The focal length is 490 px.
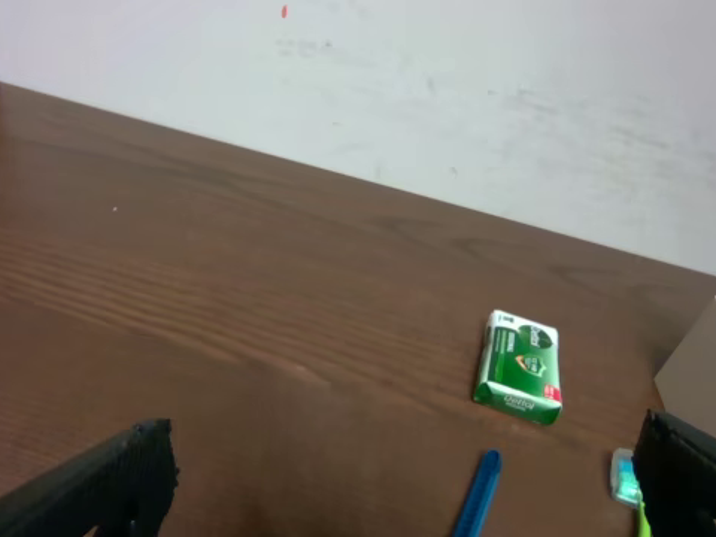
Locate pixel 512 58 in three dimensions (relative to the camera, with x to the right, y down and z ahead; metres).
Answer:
(0.169, -0.228, 0.514)

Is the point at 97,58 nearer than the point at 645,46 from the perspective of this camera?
No

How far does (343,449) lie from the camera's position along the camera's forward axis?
0.939 ft

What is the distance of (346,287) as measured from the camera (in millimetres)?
422

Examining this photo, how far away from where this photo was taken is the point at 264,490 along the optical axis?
25.7cm

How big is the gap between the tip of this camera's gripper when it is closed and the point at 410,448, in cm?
21.6

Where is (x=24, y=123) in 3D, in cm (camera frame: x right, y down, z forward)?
(-36.8, -16.1, 56.4)

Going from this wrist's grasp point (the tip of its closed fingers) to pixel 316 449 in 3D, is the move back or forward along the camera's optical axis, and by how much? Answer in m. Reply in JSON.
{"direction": "forward", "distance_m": 0.188}

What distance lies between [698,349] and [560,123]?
30.2 centimetres

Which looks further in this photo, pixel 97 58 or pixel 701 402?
pixel 97 58

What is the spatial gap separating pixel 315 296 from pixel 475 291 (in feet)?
0.51

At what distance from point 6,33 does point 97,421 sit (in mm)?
572

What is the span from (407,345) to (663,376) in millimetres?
215

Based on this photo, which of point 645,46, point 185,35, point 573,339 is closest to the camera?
point 573,339

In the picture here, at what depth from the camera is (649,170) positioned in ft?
1.79

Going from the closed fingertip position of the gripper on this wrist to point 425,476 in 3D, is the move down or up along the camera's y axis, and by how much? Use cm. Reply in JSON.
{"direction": "down", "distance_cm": 8.8}

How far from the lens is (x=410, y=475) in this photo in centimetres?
27.9

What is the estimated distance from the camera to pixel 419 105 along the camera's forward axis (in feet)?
1.84

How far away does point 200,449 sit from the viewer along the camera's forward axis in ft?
0.89

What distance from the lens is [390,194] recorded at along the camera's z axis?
60.1 centimetres

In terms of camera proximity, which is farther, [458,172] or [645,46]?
[458,172]

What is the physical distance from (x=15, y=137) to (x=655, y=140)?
699mm

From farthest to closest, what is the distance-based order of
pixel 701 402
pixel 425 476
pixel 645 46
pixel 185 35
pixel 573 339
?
pixel 185 35
pixel 645 46
pixel 573 339
pixel 701 402
pixel 425 476

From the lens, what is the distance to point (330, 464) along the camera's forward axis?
276 mm

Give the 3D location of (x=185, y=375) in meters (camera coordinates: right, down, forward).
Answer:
(-0.107, 0.067, 0.312)

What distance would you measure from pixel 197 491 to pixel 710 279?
0.64 meters

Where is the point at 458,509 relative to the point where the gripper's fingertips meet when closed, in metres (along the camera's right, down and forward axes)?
(0.050, 0.101, 0.171)
